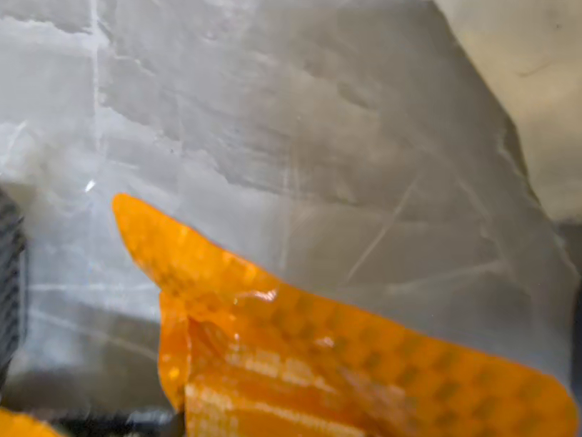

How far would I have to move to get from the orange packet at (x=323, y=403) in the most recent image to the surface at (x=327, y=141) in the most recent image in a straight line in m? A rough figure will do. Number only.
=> 0.07
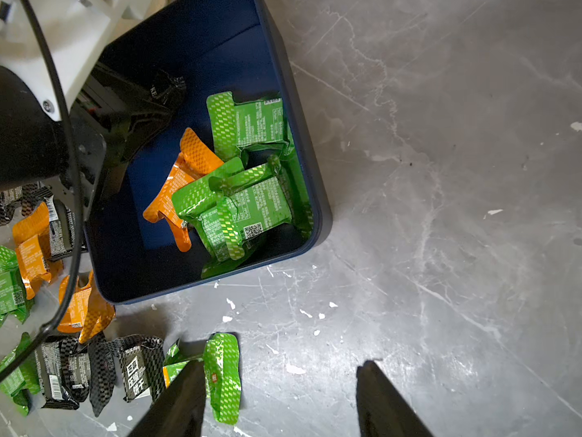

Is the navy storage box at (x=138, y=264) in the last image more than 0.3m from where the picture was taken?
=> no
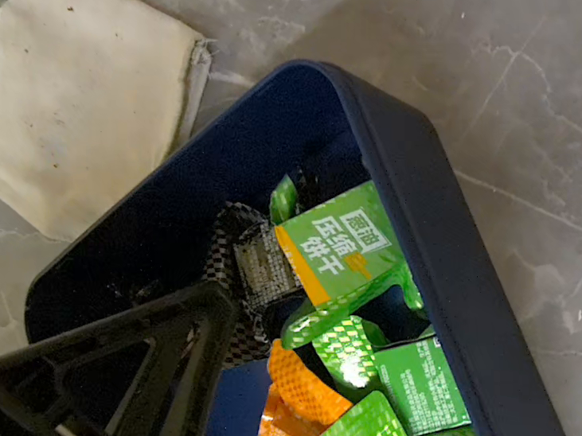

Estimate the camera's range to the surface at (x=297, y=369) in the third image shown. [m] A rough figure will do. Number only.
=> 0.24
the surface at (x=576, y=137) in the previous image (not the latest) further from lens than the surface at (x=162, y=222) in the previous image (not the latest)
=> no
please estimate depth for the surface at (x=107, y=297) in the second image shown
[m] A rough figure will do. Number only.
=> 0.21
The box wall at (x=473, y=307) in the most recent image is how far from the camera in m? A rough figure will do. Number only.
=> 0.17
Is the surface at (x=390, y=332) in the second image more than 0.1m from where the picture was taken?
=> yes
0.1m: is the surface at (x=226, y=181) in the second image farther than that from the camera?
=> yes
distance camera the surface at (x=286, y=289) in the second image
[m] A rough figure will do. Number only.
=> 0.24
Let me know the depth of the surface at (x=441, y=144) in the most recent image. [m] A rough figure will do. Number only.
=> 0.21
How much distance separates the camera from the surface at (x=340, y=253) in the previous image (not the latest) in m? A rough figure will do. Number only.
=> 0.22
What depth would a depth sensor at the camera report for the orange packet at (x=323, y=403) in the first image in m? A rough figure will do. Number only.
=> 0.07
